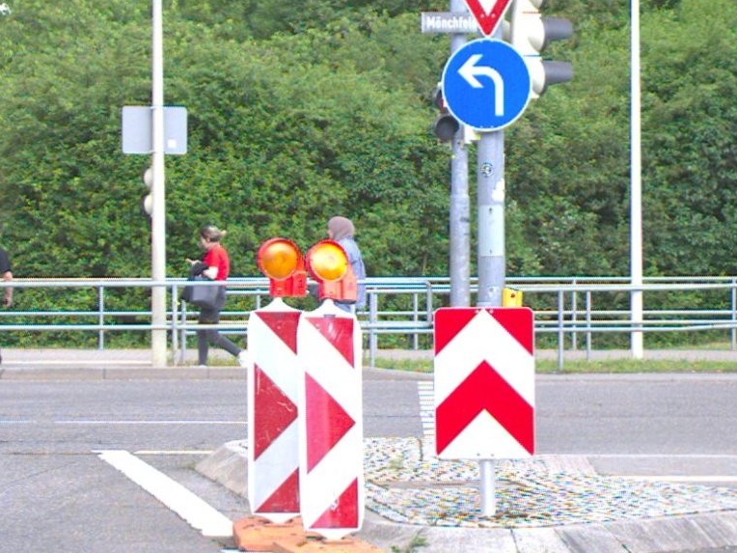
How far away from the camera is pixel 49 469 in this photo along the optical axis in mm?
21527

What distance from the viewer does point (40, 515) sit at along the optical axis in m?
18.4

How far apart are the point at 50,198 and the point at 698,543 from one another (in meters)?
34.2

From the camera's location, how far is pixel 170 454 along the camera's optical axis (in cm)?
2317

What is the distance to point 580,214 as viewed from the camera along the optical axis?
51.9 meters

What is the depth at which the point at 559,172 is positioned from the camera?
51.0m

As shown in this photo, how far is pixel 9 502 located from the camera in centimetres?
1925

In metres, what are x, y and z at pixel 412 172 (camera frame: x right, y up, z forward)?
(0.66, 1.55, 49.58)

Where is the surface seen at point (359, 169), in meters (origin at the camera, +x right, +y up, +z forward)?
(-0.13, 1.59, 49.55)

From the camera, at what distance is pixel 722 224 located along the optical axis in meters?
53.0

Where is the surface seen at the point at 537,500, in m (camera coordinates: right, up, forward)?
(0.92, -1.21, 17.96)

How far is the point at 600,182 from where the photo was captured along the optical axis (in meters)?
51.8

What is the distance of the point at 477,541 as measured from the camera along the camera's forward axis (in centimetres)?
1608

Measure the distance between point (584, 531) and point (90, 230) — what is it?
33.5 meters
